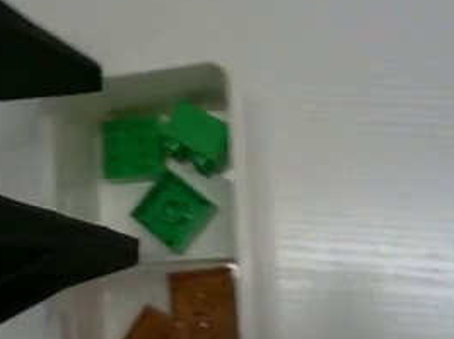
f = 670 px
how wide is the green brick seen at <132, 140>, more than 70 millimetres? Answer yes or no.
No

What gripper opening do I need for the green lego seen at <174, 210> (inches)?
1.3 inches

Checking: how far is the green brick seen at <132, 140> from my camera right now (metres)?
It's 0.353 metres away.

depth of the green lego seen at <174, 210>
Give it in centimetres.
Looks like 34.6 centimetres.

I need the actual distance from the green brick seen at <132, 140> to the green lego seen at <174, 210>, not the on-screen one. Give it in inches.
It comes to 1.7 inches.

